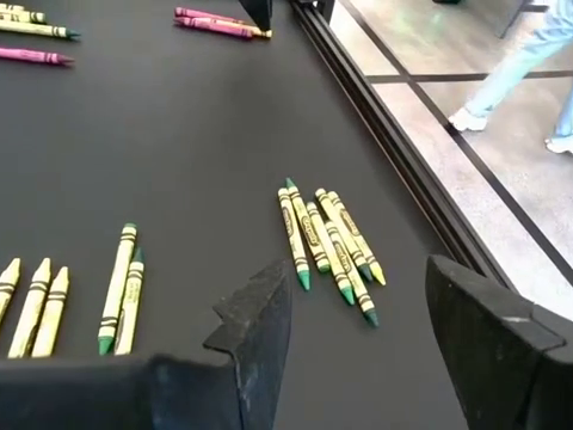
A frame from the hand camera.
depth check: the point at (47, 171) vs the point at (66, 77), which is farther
the point at (66, 77)
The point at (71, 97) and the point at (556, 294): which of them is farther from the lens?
the point at (556, 294)
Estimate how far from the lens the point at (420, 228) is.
roughly 33.6 cm
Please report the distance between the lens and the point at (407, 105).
roughly 195.8 cm
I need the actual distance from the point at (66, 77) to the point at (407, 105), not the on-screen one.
roughly 184.3 cm
